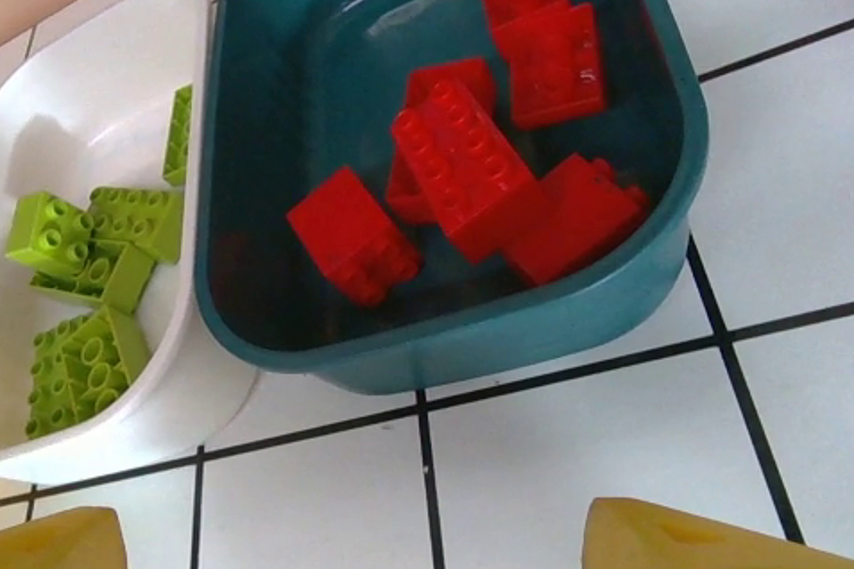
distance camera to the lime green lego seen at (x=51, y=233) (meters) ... 0.333
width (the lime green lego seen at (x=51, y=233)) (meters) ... 0.037
